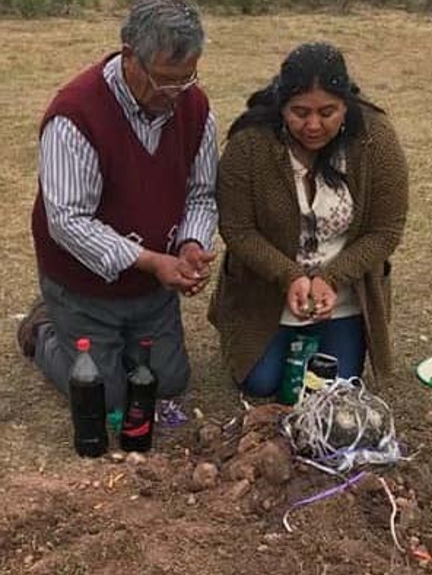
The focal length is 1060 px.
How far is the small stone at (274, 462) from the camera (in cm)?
293.4
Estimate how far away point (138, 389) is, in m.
3.227
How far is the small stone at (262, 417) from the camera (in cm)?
319.5
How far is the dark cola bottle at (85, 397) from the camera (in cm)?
318.4
